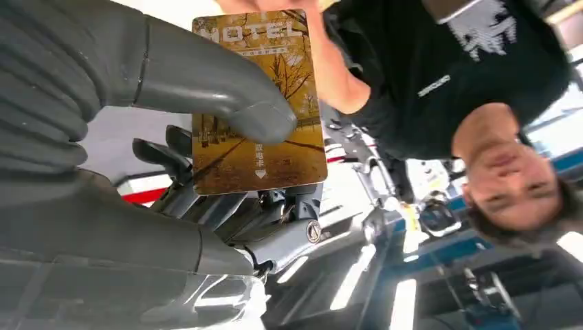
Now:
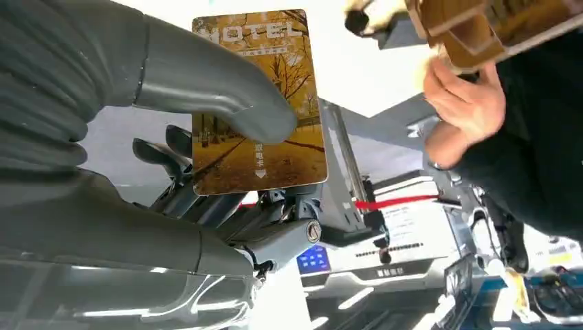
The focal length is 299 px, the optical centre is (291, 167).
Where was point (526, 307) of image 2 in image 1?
[418, 230]
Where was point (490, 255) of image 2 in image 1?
[386, 194]
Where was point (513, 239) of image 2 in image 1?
[401, 177]
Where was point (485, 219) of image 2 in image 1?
[377, 165]
